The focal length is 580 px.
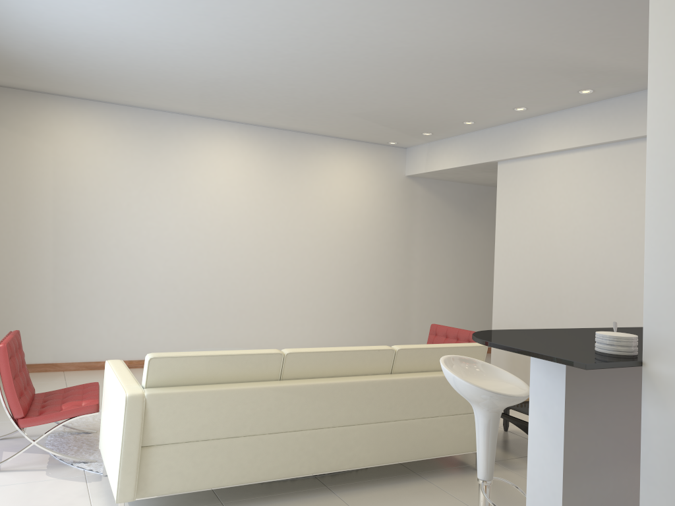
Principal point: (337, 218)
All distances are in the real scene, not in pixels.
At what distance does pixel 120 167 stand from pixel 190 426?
15.3 ft

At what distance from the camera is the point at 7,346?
3.84 m

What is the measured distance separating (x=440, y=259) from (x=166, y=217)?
4.29 metres

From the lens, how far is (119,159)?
708 cm

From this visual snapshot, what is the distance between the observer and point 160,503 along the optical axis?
135 inches

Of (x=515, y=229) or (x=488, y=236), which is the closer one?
(x=515, y=229)

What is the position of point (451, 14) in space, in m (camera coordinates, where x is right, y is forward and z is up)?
(0.78, 4.02, 1.40)

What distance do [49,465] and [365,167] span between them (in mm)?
5823

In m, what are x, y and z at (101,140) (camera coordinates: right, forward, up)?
(-2.82, 6.99, 0.94)

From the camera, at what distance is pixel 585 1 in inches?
146

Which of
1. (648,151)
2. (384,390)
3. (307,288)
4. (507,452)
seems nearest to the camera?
(648,151)

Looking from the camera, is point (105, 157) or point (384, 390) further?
point (105, 157)

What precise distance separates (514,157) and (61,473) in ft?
18.2

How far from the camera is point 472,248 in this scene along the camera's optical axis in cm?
954

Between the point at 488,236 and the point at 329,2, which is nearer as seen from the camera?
the point at 329,2

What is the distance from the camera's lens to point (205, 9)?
13.6ft

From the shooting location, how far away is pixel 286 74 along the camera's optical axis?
5.56m

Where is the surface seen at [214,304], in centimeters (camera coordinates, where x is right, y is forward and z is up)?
(-159, 756, -112)

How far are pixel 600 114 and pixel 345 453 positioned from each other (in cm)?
428

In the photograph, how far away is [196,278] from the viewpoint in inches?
294

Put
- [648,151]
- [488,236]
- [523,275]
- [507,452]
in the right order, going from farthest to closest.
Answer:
[488,236] > [523,275] > [507,452] > [648,151]

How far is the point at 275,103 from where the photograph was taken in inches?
264

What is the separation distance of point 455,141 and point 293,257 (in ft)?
8.95
